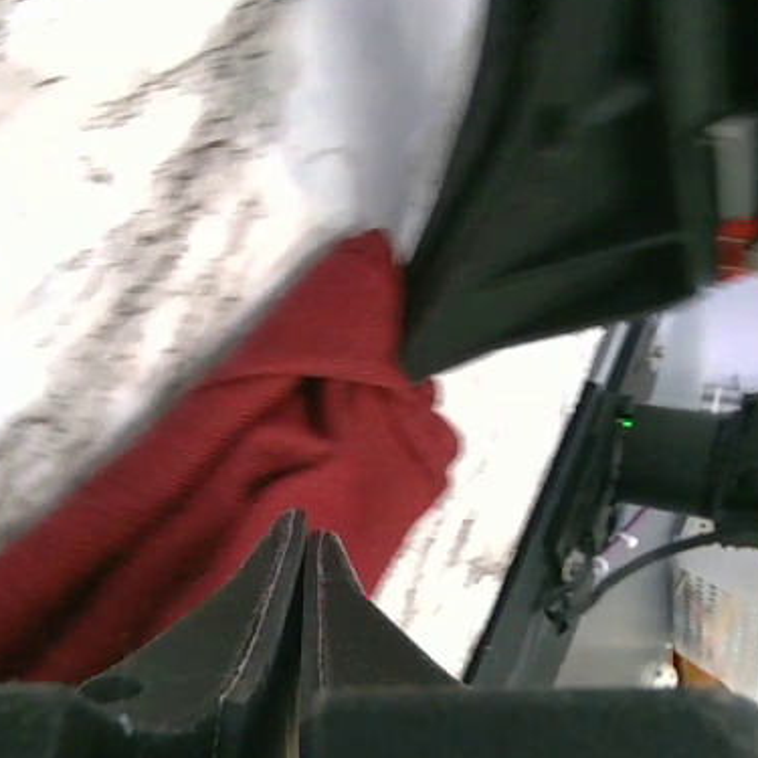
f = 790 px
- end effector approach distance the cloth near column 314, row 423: 0.05 m
